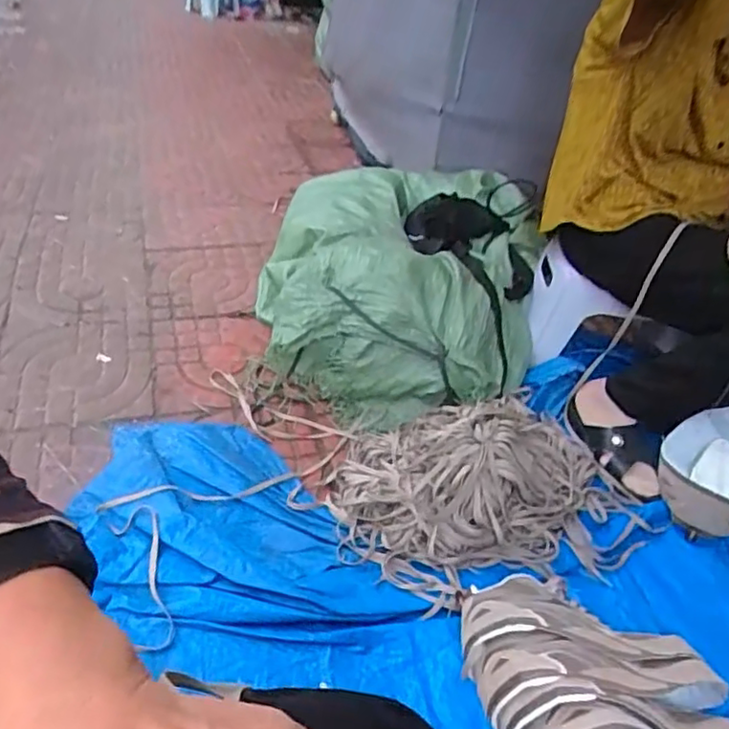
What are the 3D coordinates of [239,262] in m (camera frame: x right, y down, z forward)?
(-0.274, -0.224, 1.372)

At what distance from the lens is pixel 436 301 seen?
1.05m

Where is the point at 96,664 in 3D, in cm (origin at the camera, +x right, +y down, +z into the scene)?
(-8.6, 9.6, 20.0)

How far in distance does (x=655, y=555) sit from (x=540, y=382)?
343 mm

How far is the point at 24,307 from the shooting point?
1.22 metres

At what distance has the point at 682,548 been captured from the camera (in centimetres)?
93.0

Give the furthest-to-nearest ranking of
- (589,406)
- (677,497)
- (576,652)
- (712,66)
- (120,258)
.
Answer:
1. (120,258)
2. (589,406)
3. (677,497)
4. (712,66)
5. (576,652)

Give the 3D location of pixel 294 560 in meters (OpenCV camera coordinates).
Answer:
(-0.097, 0.269, 0.860)

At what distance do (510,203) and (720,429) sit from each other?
560 mm

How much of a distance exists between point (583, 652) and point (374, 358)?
1.739 feet

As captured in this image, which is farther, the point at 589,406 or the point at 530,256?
the point at 530,256

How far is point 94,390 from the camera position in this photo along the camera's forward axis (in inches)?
42.32

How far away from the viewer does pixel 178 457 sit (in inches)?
37.34

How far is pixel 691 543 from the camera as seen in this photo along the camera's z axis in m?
0.94

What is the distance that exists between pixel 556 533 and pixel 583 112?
0.62 m

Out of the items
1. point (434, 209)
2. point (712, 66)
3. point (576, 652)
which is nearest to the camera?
point (576, 652)

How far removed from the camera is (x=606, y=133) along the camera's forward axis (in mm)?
897

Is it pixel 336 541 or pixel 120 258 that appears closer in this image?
pixel 336 541

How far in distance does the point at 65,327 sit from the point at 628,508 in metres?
1.03

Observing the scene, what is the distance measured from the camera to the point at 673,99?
33.51 inches

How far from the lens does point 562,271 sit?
110.2cm

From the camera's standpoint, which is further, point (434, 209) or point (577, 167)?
point (434, 209)

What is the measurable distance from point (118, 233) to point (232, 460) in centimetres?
75.7
